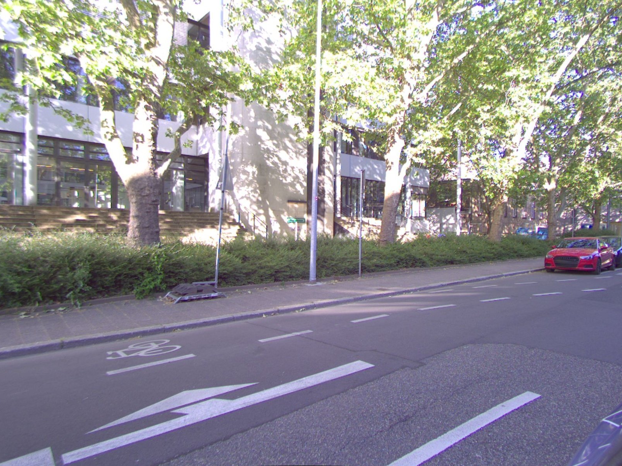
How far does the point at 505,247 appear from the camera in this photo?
18969mm

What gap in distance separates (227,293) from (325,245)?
4.19m

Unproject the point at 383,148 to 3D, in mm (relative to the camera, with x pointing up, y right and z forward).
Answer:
(2831, 2525, 13394)

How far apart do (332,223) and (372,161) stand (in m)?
11.3

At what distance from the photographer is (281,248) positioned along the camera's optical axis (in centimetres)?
1108

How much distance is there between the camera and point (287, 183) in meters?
20.2

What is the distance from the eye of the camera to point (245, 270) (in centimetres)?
949

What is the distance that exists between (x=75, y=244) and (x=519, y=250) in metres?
19.9

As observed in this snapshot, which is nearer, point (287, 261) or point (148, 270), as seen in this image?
point (148, 270)

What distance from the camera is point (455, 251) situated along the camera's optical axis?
54.4 feet

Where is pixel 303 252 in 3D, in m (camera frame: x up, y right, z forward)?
(-0.56, -0.25, 11.75)

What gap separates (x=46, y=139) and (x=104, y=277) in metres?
18.1

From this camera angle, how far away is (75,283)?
7186mm

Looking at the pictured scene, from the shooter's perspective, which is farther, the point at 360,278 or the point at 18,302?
the point at 360,278

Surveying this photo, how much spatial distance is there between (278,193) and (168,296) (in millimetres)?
12409

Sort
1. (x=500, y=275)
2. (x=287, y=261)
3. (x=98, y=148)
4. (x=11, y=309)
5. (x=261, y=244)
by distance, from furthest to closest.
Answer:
(x=98, y=148), (x=500, y=275), (x=261, y=244), (x=287, y=261), (x=11, y=309)

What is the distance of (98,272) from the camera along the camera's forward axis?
7.35m

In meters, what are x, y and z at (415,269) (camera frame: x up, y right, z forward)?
(-1.26, 3.73, 13.88)

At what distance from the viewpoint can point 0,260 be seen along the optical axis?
6556mm

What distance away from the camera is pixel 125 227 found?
26.4 feet

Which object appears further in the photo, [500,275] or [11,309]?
[500,275]

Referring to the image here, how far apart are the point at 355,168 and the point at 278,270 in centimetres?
2159

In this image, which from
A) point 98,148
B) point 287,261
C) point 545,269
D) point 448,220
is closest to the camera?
point 287,261
